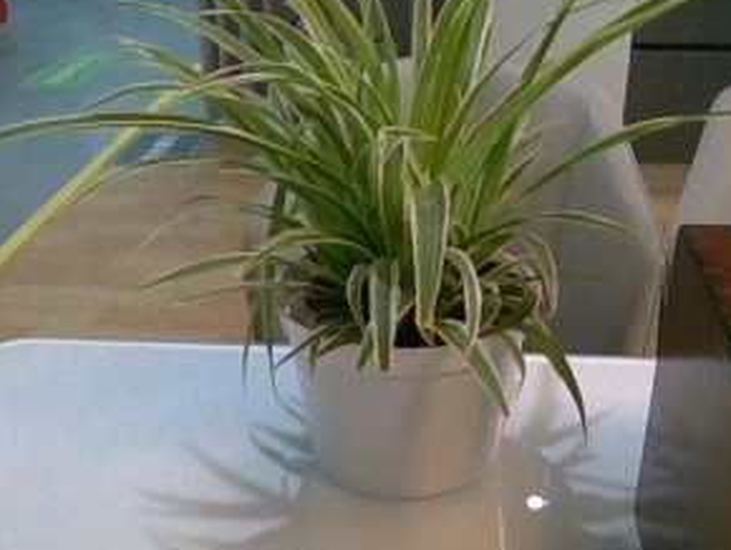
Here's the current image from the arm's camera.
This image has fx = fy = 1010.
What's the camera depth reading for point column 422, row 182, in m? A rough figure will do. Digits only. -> 0.54
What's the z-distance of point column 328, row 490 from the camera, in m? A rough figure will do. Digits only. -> 0.70
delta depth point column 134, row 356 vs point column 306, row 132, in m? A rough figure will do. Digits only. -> 0.27
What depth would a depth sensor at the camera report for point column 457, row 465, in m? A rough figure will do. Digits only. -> 0.68
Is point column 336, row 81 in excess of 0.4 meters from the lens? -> yes
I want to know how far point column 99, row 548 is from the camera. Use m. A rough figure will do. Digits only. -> 0.65
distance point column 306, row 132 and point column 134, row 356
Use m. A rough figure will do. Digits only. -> 0.35
